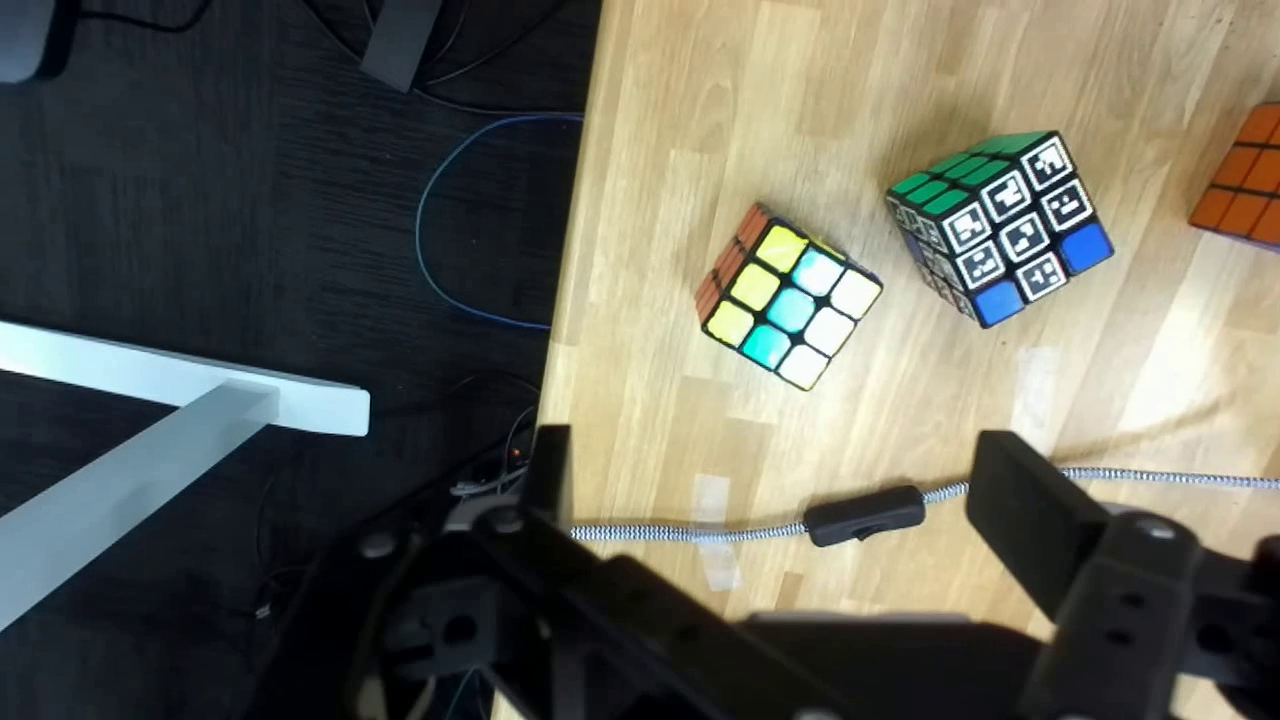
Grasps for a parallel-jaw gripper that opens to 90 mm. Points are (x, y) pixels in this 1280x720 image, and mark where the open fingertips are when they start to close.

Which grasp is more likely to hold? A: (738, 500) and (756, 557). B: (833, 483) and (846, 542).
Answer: B

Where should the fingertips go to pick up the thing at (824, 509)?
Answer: [[828, 466], [833, 561]]

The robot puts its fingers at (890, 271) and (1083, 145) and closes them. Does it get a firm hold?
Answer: Yes

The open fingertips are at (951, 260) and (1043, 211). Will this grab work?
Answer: No

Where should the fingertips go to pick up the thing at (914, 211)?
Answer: [[900, 271], [1092, 189]]

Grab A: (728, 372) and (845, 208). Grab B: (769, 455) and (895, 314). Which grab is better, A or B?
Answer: A

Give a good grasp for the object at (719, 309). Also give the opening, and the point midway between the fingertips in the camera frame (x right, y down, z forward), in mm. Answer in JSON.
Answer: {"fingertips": [[732, 374], [827, 193]], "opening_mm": 90, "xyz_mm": [61, -34, 325]}

